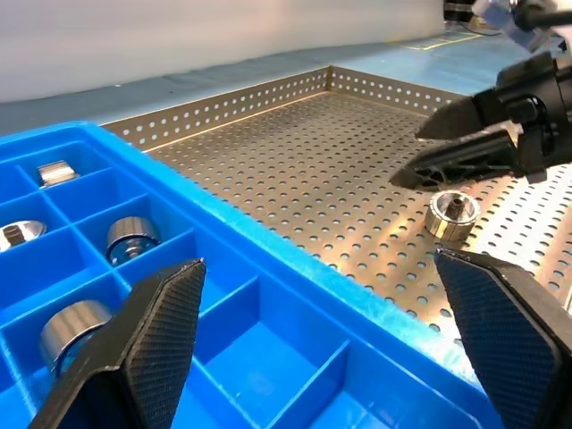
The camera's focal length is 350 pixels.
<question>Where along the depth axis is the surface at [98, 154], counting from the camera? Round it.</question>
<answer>Approx. 11in.</answer>
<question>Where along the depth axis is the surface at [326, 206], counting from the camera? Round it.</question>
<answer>Approx. 12in.</answer>
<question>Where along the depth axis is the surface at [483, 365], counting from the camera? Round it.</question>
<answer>Approx. 3in.</answer>
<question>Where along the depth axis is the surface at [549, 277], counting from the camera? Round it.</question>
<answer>Approx. 10in.</answer>
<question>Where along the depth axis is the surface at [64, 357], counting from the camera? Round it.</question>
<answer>Approx. 6in.</answer>
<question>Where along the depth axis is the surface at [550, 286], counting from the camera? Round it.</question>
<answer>Approx. 9in.</answer>
